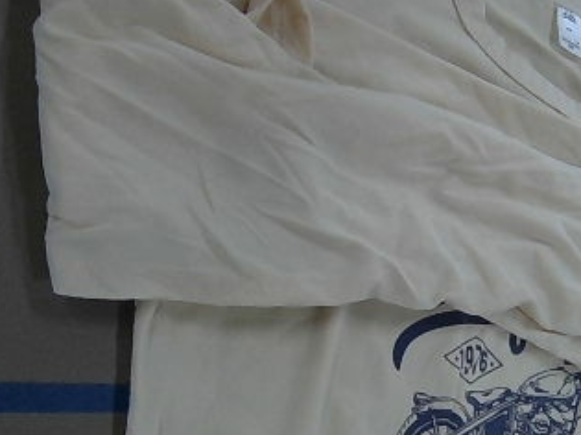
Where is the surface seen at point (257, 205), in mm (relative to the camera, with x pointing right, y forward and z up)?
(-13, 350, 5)

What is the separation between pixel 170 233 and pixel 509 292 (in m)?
0.173

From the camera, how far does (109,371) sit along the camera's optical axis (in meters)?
0.314

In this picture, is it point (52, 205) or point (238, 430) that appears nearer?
point (52, 205)

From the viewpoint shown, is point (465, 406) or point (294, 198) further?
point (465, 406)

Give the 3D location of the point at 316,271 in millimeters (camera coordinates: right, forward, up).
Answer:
(11, 359, -23)

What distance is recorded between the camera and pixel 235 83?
1.144 feet

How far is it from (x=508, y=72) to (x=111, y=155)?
218 mm

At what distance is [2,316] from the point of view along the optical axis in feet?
0.978

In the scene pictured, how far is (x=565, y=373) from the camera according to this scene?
430mm

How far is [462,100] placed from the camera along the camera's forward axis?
1.372 feet

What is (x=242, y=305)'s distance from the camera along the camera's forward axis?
341mm

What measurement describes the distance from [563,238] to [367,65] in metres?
0.138

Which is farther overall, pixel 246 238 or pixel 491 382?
pixel 491 382

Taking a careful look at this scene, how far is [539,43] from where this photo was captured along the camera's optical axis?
452 millimetres

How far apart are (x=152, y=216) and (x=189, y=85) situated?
0.054 meters

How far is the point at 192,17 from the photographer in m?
0.342

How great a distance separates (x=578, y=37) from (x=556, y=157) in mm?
74

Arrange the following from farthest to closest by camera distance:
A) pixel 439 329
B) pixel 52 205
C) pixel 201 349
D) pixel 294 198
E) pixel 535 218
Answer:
1. pixel 535 218
2. pixel 439 329
3. pixel 294 198
4. pixel 201 349
5. pixel 52 205

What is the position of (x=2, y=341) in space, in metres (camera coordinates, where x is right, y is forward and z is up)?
(-0.095, 0.297, -0.042)

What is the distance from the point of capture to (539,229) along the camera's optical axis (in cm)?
42.6

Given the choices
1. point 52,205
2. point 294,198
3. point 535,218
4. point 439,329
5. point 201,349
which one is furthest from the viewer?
point 535,218

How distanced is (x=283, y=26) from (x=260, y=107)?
0.039 meters
